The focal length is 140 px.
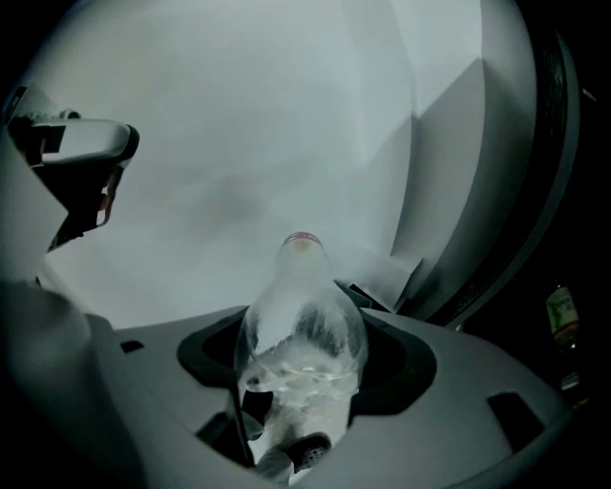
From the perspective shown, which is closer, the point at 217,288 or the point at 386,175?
the point at 217,288

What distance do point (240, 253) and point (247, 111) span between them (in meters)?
0.29

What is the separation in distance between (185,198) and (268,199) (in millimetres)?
164

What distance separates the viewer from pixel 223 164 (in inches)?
8.74

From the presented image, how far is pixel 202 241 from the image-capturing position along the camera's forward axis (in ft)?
0.83

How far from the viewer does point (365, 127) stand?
33.8 cm

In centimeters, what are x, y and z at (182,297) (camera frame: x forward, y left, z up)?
(26.3, 28.6, -14.0)

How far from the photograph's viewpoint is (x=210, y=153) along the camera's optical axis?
0.656 feet

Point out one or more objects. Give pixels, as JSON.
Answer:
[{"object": "clear plastic bottle", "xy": [297, 287]}]

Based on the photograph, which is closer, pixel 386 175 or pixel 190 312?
pixel 190 312

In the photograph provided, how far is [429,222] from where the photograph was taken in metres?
0.39

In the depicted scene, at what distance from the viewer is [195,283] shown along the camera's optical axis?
0.27 meters

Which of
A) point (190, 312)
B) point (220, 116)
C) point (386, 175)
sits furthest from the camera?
point (386, 175)

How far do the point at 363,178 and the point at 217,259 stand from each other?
19.18 inches

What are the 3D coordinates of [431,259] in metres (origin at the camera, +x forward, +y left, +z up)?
(0.426, -0.470, -0.079)

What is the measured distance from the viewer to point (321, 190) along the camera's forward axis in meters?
0.37

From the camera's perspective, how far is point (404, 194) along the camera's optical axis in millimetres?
356

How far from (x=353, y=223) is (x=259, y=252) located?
357mm
